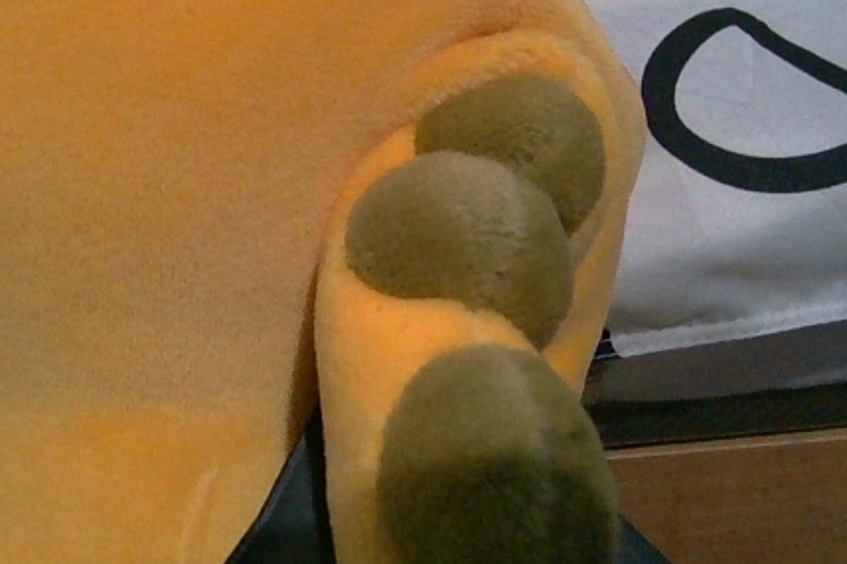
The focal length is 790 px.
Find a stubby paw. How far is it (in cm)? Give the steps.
Position in the image: (496, 480)
Edges: (378, 489), (613, 489)
Size in the image = 613 - 378 = 235 px
Physical size ~ 1.7 cm
Depth = focal length * physical size / size in the image = 790 * 1.7 / 235 = 5.7 cm
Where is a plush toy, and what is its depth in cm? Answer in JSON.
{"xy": [153, 32], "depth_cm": 8.6}
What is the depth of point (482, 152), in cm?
7.4
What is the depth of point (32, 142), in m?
0.088
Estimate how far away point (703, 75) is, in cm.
21.8
